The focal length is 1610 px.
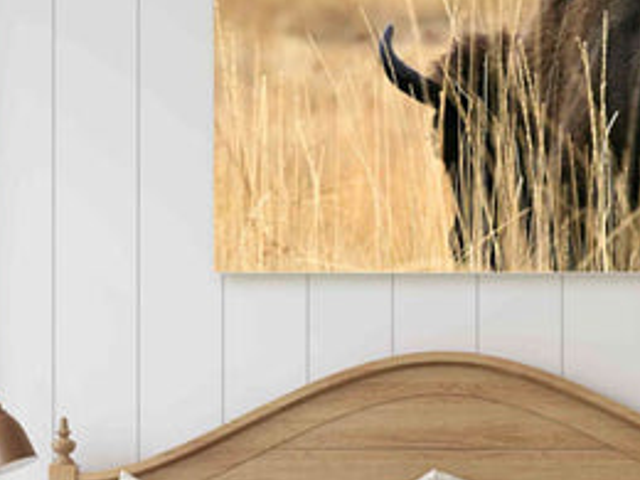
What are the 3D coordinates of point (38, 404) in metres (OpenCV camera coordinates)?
(-0.73, 0.43, 4.24)

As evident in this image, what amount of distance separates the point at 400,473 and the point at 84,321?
91 cm

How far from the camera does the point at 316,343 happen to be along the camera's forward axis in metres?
4.20

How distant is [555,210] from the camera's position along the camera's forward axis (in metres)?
4.16

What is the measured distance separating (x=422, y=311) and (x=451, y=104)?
0.54 m

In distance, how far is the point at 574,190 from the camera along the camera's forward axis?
415cm

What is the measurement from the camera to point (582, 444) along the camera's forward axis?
4.05 meters

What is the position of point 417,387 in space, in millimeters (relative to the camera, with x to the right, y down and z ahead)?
(247, 376, 4095)

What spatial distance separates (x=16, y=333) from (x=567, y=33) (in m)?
1.63

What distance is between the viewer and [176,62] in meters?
4.27

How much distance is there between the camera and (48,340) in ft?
13.9

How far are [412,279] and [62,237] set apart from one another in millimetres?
913

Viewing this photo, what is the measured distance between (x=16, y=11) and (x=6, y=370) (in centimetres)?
93

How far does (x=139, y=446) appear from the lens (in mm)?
4213

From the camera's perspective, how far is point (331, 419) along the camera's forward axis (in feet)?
13.4

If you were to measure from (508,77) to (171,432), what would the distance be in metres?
1.27

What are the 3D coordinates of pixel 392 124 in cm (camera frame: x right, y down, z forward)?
(19, -30, 421)

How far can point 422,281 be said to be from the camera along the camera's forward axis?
419cm
